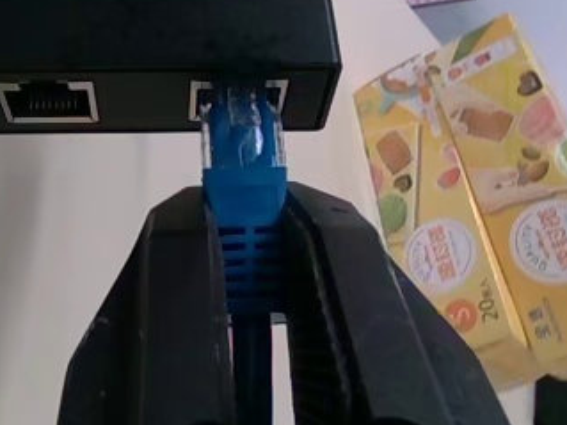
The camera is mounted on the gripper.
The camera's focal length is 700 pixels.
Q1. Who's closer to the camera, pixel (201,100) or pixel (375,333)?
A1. Pixel (375,333)

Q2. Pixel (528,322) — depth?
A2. 374 millimetres

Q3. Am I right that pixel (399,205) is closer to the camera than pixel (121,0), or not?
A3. No

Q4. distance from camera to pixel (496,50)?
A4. 436 millimetres

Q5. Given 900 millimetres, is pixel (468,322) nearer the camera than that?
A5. Yes

